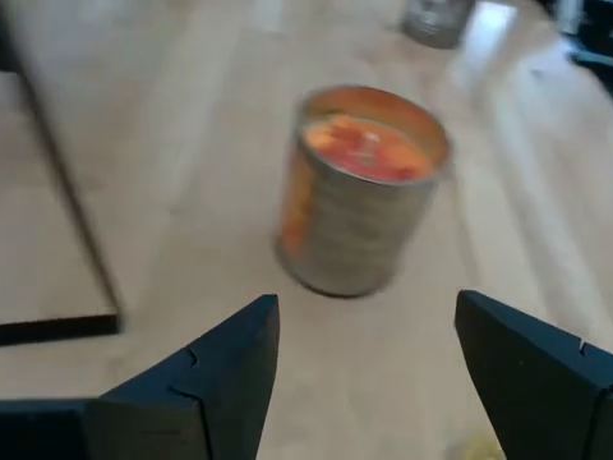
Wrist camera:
How far is the orange candle at x=362, y=145 from the end effector fingertips?
A. 22.0 cm
B. 12.0 cm
Answer: B.
